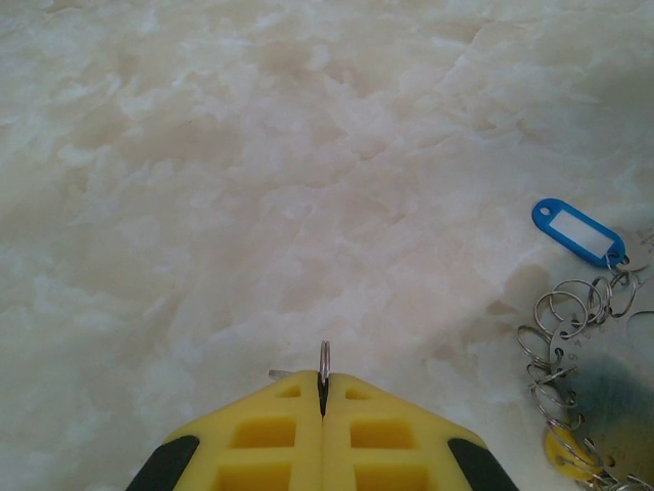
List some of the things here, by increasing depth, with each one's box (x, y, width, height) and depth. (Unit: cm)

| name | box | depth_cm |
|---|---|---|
| metal plate with holes | [550, 280, 104, 203] | 18.4 |
| metal plate with holes | [614, 227, 37, 44] | 20.7 |
| blue key tag | [531, 198, 94, 69] | 21.2 |

